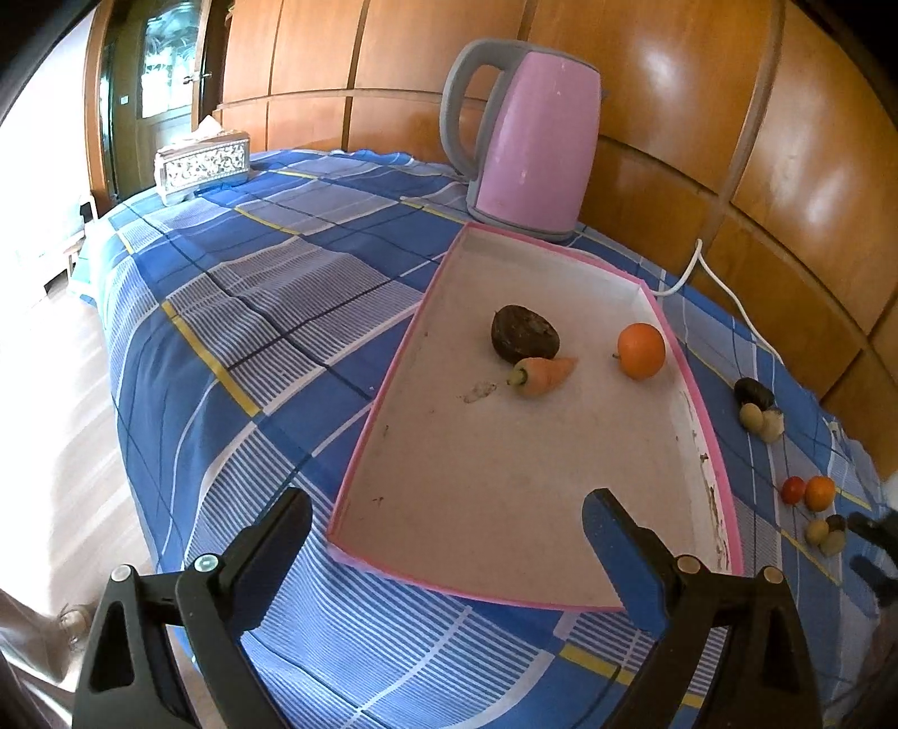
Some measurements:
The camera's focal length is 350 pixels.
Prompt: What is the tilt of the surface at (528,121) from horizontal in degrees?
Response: 83 deg

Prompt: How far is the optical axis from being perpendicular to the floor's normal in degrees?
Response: 43 deg

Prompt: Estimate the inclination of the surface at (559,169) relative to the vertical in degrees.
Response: 5 deg

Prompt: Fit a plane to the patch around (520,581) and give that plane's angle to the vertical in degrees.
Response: 89 deg

